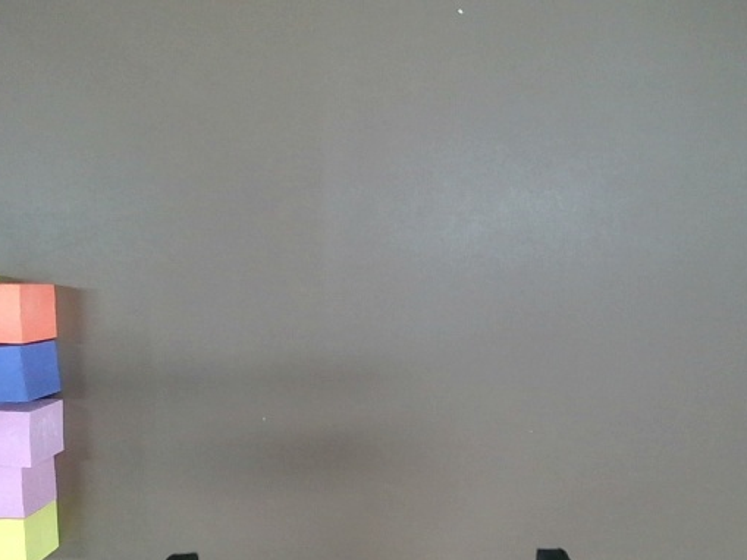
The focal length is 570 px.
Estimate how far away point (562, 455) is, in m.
0.67
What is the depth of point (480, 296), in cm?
64.4
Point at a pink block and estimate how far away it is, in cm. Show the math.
Location: (16, 433)
Edges: (19, 403), (19, 465)
Span in the image = 465 − 403 = 62 px
True span ≈ 6.7 cm
Distance = focal length × true span ÷ span in the image = 570 × 6.7 ÷ 62 = 61.6 cm
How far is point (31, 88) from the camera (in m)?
0.61
